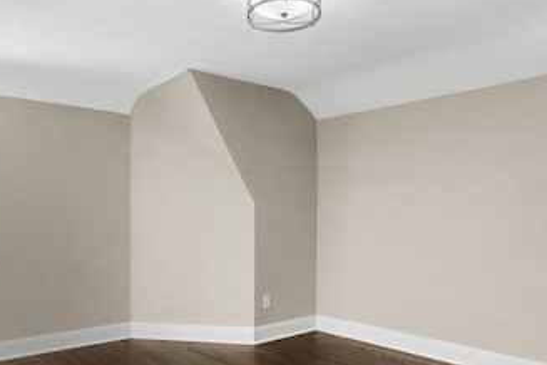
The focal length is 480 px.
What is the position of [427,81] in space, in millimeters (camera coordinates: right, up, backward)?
(1286, 843, -4224)

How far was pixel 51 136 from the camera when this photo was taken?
4.24 meters

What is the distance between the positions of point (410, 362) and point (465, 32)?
8.64ft

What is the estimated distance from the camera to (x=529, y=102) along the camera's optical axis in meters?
3.83

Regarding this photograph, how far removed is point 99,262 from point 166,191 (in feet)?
3.07

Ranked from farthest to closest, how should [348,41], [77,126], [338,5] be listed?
[77,126] > [348,41] > [338,5]

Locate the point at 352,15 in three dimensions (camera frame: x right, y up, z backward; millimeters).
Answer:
(479, 1034, -3121)

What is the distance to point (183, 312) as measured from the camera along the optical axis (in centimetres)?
457

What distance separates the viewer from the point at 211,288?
4.57 meters

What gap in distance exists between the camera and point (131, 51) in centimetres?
363

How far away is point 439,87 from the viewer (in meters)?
4.26

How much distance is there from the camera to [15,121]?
4.04 meters

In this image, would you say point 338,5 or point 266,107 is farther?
point 266,107

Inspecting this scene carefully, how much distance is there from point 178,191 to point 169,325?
132 centimetres

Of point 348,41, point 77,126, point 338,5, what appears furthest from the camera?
point 77,126

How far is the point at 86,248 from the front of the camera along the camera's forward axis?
4388 mm

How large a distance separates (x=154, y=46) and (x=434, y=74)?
7.47ft

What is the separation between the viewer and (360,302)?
4770mm

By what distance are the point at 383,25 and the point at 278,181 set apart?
198 cm

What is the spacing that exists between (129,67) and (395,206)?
271cm

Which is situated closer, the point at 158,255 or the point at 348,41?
the point at 348,41

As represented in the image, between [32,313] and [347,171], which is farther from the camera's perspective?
[347,171]

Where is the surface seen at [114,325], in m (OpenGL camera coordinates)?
(-1.57, -1.41, -4.51)
